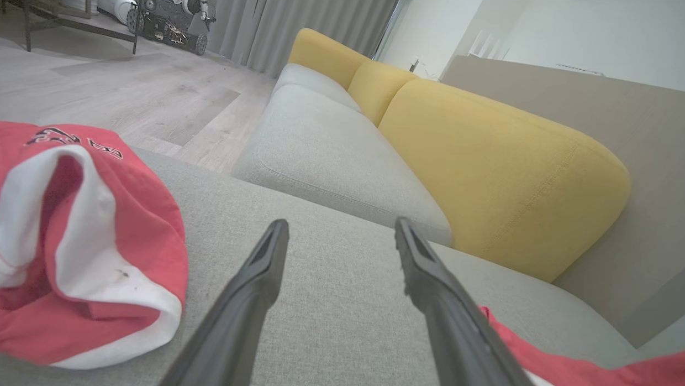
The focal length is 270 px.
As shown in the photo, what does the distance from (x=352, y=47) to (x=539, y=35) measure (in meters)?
2.33

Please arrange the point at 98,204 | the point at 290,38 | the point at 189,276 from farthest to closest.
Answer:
the point at 290,38 → the point at 189,276 → the point at 98,204

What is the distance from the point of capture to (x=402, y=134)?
1.27 m

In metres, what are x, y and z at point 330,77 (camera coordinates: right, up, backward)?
(-0.119, 1.115, -2.653)

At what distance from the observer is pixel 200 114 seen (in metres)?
1.47

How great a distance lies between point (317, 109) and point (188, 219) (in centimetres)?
87.8

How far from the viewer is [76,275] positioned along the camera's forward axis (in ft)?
0.44

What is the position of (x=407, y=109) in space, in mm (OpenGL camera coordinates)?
(315, 400, -1317)

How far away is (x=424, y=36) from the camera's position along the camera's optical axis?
2186 millimetres

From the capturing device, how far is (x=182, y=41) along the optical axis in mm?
2586

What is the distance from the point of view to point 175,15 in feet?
8.33

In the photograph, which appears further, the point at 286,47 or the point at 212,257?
the point at 286,47

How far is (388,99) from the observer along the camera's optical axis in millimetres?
1620

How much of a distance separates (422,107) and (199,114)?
3.801ft

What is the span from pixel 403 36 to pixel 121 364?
10.039ft

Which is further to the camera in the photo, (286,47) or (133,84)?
(286,47)

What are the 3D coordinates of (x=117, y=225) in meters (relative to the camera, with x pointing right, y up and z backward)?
(-0.135, -0.019, -0.157)

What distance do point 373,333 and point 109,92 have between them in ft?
5.29

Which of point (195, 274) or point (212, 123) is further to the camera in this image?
point (212, 123)

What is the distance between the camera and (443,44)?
6.119ft

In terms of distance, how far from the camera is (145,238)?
181mm

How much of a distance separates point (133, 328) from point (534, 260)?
2.651 ft

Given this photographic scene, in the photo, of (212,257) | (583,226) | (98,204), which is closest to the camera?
(98,204)
